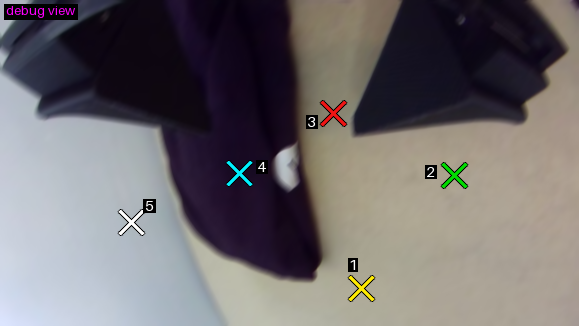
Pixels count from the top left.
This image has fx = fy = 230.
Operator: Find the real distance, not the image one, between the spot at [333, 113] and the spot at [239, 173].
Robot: ~7.6 centimetres
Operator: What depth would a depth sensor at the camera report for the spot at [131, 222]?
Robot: ~39.6 centimetres
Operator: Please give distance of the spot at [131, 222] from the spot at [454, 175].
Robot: ~52.9 centimetres
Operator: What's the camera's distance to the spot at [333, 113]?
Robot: ~15.9 centimetres
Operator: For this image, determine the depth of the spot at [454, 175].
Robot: ~11.3 centimetres
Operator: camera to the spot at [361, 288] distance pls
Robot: ~18.2 centimetres
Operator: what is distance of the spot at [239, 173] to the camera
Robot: ~13.8 centimetres
